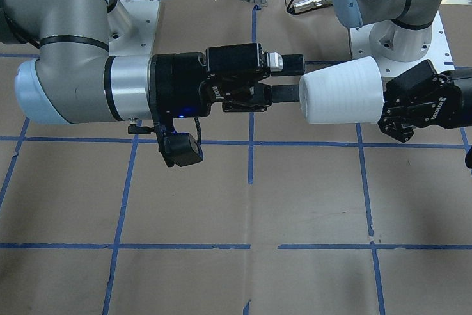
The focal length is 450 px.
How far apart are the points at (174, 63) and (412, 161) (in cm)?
62.3
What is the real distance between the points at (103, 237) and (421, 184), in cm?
64.7
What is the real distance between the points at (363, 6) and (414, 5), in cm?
12.7
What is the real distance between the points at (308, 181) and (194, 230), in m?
0.253
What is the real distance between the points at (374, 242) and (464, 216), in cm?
19.8
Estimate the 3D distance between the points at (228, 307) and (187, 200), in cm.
23.5
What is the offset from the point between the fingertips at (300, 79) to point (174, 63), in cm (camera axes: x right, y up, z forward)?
-14.2, 1.1, -3.4
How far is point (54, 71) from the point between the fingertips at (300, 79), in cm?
27.7
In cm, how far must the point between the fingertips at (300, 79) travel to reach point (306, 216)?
40.5
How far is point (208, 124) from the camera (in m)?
0.991
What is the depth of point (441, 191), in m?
0.938
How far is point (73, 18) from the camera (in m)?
0.498
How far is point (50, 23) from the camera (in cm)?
49.7
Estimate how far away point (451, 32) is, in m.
1.174
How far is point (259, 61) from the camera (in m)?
0.463
